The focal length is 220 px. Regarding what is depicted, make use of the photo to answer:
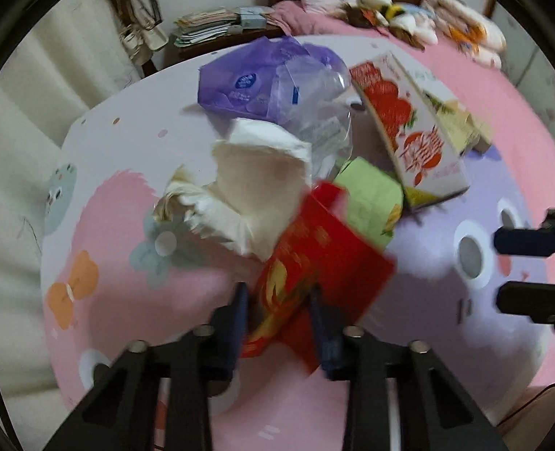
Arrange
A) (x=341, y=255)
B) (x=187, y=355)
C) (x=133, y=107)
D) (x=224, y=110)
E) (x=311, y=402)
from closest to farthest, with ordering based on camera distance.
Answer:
(x=187, y=355) → (x=341, y=255) → (x=311, y=402) → (x=224, y=110) → (x=133, y=107)

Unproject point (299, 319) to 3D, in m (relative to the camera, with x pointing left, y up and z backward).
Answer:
(-0.012, -0.048, -0.108)

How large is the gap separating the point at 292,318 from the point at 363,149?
16.1 cm

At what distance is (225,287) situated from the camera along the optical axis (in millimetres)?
152

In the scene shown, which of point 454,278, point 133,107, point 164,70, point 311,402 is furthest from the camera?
point 164,70

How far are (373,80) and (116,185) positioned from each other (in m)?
0.265

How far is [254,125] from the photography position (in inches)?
3.77

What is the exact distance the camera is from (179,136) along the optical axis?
0.206m

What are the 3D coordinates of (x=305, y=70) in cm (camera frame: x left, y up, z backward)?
(-1.9, 10.7, -12.7)

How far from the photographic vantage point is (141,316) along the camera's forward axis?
0.476 ft

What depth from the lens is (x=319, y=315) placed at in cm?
8.4

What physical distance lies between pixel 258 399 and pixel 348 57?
419 millimetres

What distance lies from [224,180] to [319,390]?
14.8 centimetres

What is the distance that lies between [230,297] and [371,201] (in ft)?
0.374

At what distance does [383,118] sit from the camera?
142 millimetres

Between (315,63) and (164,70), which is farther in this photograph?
(164,70)

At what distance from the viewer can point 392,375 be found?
2.41 inches

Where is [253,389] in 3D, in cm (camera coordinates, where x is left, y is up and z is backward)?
(1.6, -11.4, -12.5)

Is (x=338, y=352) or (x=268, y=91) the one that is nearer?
(x=338, y=352)

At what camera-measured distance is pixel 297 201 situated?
10.4 cm

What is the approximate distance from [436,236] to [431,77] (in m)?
0.307

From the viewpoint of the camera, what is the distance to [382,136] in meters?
0.145

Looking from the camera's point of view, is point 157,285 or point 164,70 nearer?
point 157,285
